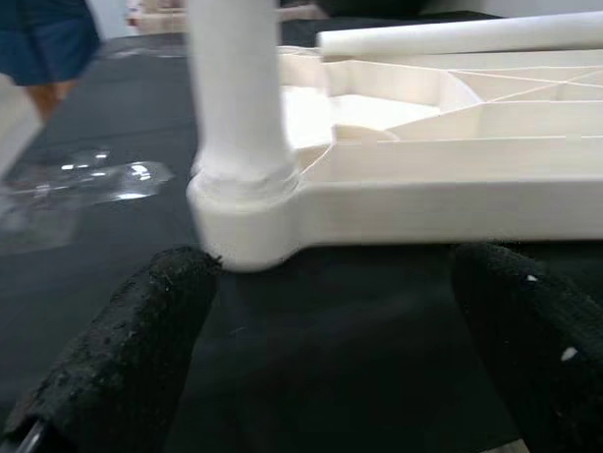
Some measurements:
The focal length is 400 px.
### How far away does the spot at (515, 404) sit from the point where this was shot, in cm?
7.4 centimeters

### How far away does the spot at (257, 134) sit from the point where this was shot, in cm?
16.1 centimeters

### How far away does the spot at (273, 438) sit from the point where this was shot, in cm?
17.5 centimeters

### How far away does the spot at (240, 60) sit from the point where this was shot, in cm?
14.5 centimeters

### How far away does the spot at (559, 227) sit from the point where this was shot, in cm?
19.8 centimeters

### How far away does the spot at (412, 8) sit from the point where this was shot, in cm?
88.5 centimeters

